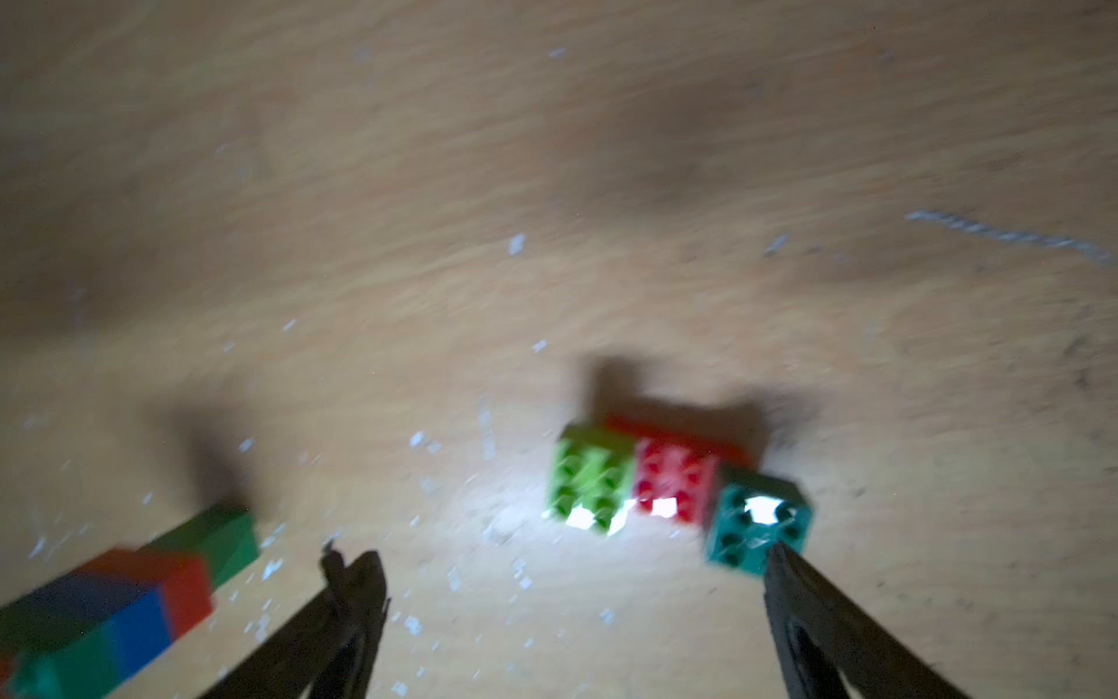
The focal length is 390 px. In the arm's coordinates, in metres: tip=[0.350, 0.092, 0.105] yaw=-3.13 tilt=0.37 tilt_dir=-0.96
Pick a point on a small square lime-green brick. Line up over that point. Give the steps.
Small square lime-green brick: at (595, 455)
Where the gripper would land: (598, 466)
Gap right in the picture: about -0.001 m
Gap up in the picture: about 0.004 m
Picture right, in the arm's axes = (cos(yaw), sin(yaw)) = (cos(-3.13), sin(-3.13)) = (-1.000, -0.012)
Picture up, in the arm's axes = (-sin(yaw), cos(yaw)) = (0.012, -1.000)
Move = gap right * picture right + gap up * picture up = -0.001 * (-1.000, -0.012) + 0.004 * (0.012, -1.000) = (0.001, -0.004) m
New position = tip + move = (0.350, 0.092) + (0.001, -0.004) = (0.351, 0.088) m
Distance to move = sqrt(0.001^2 + (-0.004)^2) = 0.004 m
Lined up before the move (within 0.02 m)? 0.004 < 0.02, so yes
